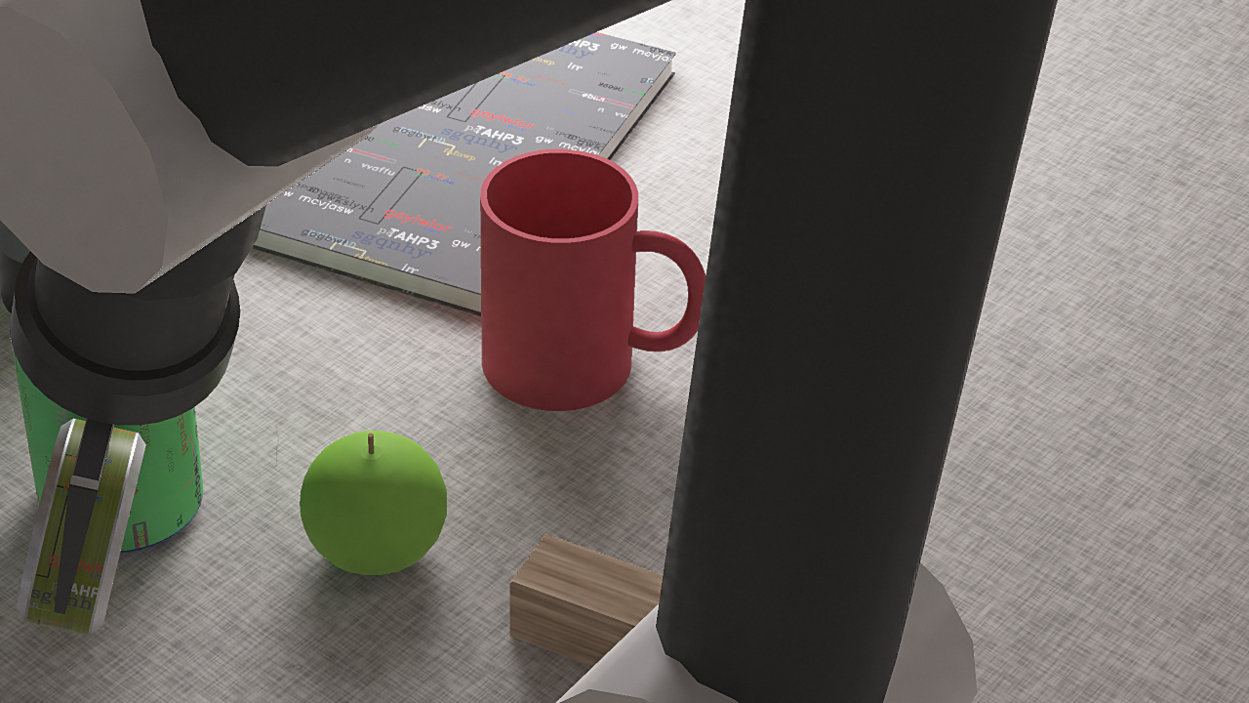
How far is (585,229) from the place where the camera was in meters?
1.201

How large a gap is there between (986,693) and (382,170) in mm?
450

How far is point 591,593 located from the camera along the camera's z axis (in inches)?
41.16

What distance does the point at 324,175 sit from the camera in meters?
1.303

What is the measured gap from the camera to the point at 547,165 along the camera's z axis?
1179mm

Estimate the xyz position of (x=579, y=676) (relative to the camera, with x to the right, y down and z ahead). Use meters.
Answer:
(-0.019, 0.139, 1.054)

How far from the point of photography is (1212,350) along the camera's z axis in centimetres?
123.7

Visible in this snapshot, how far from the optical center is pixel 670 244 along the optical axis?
45.16 inches

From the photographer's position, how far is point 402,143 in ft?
4.356

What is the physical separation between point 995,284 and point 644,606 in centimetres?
32.8

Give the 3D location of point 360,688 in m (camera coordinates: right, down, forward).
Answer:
(-0.112, 0.143, 1.045)

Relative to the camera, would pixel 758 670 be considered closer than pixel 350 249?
Yes

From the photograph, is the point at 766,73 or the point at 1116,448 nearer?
the point at 766,73

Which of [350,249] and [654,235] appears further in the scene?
[350,249]

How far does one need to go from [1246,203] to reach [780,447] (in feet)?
2.415

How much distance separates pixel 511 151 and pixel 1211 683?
479mm

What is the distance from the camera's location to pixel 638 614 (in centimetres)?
103.7
